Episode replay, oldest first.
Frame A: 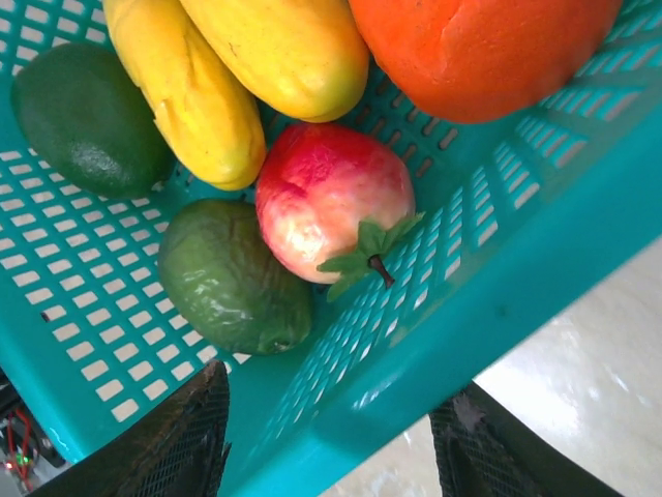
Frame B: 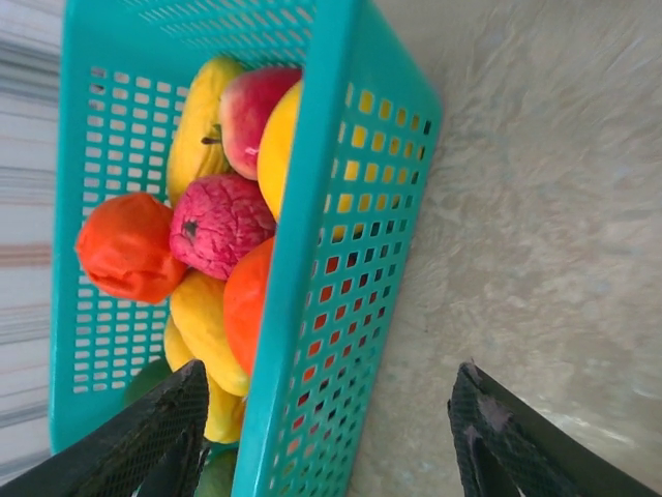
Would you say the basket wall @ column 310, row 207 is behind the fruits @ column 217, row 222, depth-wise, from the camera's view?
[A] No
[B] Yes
A

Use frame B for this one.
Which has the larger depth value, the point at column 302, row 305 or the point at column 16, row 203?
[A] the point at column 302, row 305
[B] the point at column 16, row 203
B

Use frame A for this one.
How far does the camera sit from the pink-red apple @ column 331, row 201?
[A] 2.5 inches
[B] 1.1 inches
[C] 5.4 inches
C

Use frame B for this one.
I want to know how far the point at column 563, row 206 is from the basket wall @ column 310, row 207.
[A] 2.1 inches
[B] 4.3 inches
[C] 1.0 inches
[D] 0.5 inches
B

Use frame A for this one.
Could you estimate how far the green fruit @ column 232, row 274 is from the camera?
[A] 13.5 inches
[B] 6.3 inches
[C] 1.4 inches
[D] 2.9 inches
B

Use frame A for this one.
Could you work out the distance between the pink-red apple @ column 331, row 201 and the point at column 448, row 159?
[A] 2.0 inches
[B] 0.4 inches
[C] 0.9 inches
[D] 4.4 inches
A

